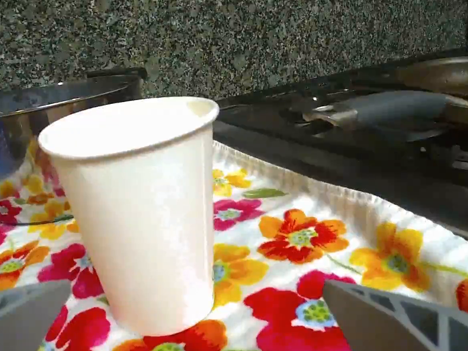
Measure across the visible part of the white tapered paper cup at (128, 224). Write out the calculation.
Physical size ≈ 12.4 cm
Edges: (128, 101), (128, 329)
Apparent size = 329 − 101 = 228 px
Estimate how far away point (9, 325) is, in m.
0.09
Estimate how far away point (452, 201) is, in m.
0.26
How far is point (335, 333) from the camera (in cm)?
17.7
